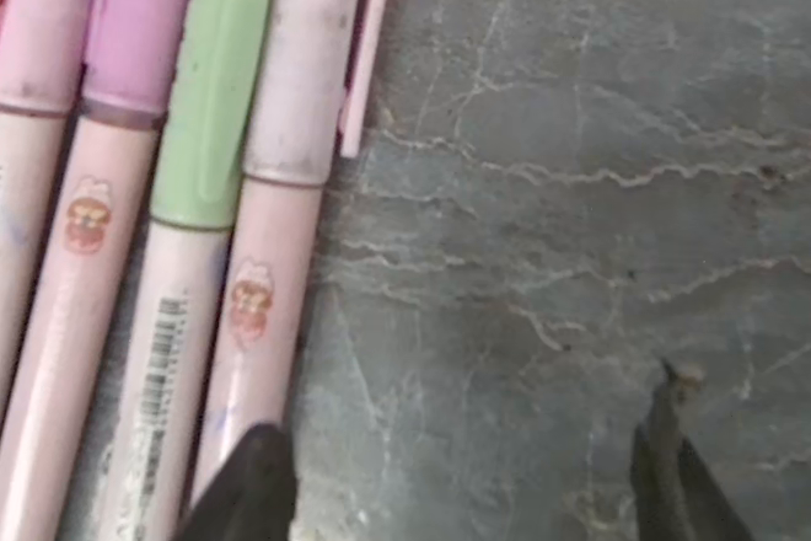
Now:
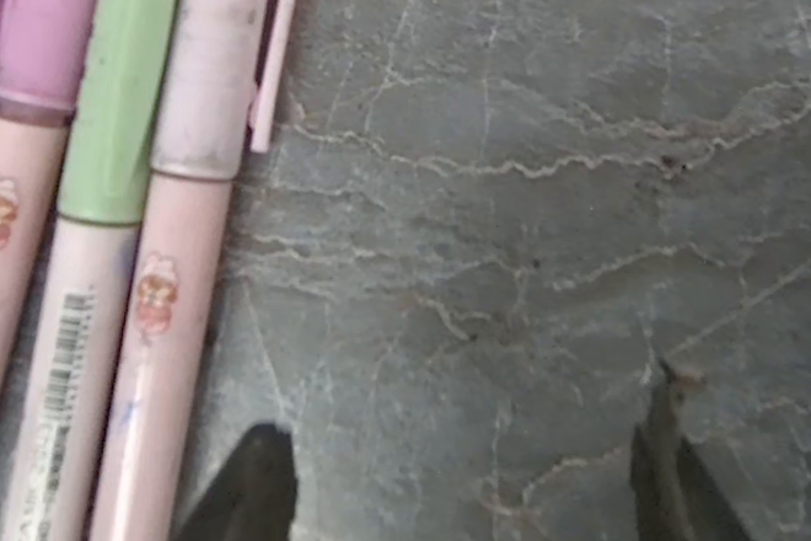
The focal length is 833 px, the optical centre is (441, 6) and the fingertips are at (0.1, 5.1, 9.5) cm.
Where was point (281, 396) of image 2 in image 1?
[371, 403]
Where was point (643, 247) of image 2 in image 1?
[741, 259]
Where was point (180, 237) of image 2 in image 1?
[273, 243]
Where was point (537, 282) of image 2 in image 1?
[632, 293]
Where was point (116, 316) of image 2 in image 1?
[208, 321]
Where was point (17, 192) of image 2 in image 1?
[111, 195]
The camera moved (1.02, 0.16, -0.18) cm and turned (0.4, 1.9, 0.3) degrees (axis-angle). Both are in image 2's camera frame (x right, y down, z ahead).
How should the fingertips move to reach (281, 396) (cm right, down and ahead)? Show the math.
In image 1: (371, 403)
Lens distortion: small
With the camera's turn undone = (371, 403) rotated by (-0.4, -1.9, -0.3) degrees = (345, 412)
Parallax in x = 345 - 281 = 64 px
Pixels from centre = 345 - 441 = -96 px
Depth = (focal length × move right - pixels from centre × move ahead) / parallax = (833 × 1.02 - (-96) × (-0.18)) / 64 = (849.66 - 17.28) / 64 = 832.38 / 64 = 13.0 cm
Right of the camera ≈ -2.5 cm
Down from the camera ≈ 5.7 cm
Offset = (right, down, depth) - fingertips = (-2.5, 5.7, 13.0) - (0.1, 5.1, 9.5) = (-2.6, 0.6, 3.5) cm
Between the fingers? no
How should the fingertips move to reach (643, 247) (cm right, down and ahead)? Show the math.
In image 1: (741, 259)
Lens distortion: small
With the camera's turn undone = (741, 259) rotated by (-0.4, -1.9, -0.3) degrees = (712, 261)
Parallax in x = 712 - 643 = 69 px
Pixels from centre = 712 - 441 = 271 px
Depth = (focal length × move right - pixels from centre × move ahead) / parallax = (833 × 1.02 - 271 × (-0.18)) / 69 = (849.66 - (-48.78)) / 69 = 898.44 / 69 = 13.0 cm
Right of the camera ≈ 3.1 cm
Down from the camera ≈ 3.5 cm
Offset = (right, down, depth) - fingertips = (3.1, 3.5, 13.0) - (0.1, 5.1, 9.5) = (3.0, -1.6, 3.5) cm
Between the fingers? no
